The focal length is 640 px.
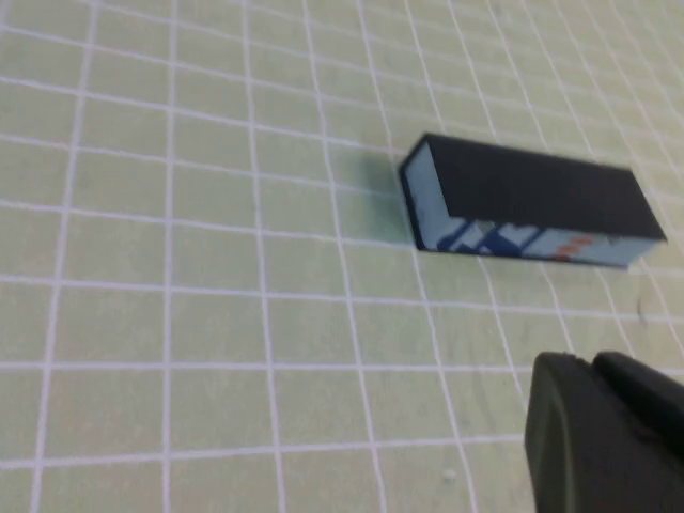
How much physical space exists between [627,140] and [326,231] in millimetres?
305

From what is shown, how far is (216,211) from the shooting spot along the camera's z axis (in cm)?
35.8

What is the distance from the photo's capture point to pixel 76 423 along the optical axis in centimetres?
27.4

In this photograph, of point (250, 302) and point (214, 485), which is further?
point (250, 302)

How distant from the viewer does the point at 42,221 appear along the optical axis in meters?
0.318

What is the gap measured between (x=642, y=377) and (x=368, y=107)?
376 mm

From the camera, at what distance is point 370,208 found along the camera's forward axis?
39.5 cm

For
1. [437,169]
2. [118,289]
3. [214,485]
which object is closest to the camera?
[214,485]

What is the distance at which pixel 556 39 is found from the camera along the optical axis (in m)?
0.598

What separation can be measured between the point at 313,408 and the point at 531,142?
29.0 centimetres

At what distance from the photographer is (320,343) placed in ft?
1.068

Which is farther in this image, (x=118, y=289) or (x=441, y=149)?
(x=441, y=149)

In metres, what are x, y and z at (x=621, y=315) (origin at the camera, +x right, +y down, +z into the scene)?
(0.182, 0.032, 0.416)

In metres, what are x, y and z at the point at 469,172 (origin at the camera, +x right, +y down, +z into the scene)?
(0.079, -0.056, 0.387)

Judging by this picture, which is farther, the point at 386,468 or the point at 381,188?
the point at 381,188

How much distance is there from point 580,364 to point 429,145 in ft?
0.991

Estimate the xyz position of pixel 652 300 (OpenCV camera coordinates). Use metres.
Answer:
(0.210, 0.023, 0.435)

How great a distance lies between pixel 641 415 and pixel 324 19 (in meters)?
0.463

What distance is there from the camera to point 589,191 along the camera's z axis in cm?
42.0

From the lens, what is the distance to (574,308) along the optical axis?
1.327 ft

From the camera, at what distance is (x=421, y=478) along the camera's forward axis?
30.4cm

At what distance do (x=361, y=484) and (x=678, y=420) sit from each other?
23.1 centimetres

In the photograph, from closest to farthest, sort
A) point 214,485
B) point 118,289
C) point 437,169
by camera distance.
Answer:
point 214,485 → point 118,289 → point 437,169
